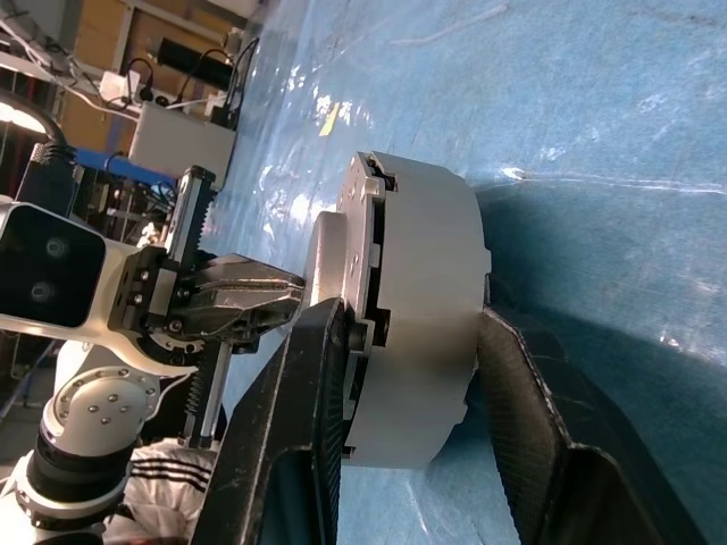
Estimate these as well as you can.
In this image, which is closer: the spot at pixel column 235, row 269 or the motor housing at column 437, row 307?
the motor housing at column 437, row 307
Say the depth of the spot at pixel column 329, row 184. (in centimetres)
28.8 centimetres
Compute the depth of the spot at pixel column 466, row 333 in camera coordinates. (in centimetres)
9.2 centimetres
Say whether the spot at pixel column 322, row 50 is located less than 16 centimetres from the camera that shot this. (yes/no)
no
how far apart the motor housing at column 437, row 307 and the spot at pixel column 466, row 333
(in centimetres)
0.8 centimetres
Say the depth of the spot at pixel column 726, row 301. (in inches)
3.0 inches
